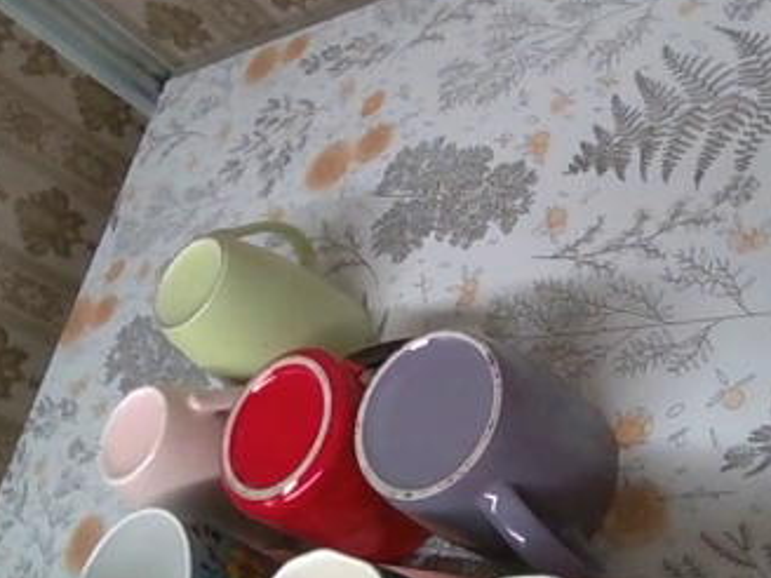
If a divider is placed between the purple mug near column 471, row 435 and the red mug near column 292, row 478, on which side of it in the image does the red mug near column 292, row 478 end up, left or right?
left
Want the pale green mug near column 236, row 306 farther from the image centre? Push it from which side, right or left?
right
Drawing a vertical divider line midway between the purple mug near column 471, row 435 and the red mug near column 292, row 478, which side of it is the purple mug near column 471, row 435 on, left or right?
right
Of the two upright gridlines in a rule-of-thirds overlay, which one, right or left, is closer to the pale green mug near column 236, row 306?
left
